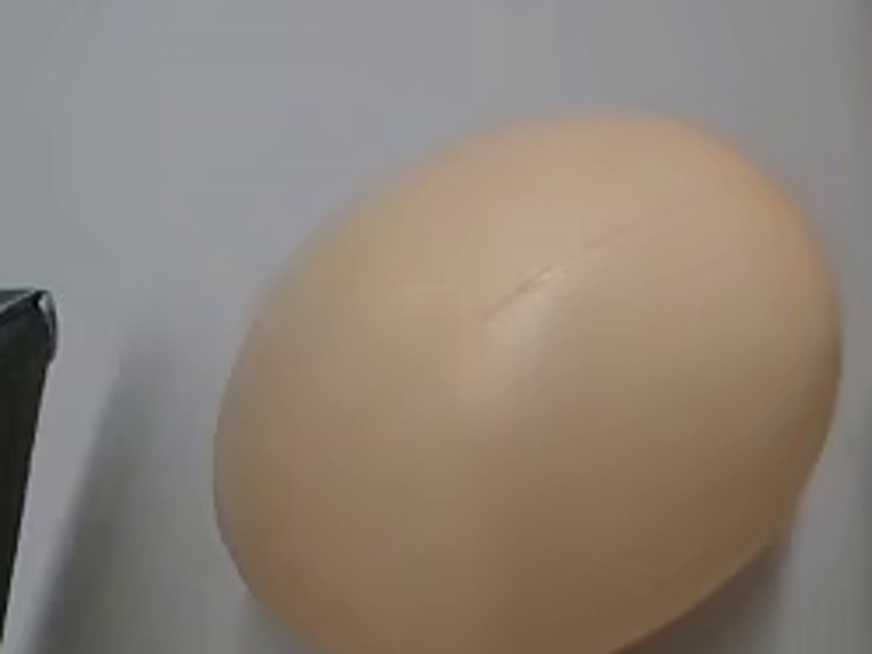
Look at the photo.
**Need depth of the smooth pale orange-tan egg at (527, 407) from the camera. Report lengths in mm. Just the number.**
92

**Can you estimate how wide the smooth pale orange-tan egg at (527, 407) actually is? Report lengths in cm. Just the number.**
4.9

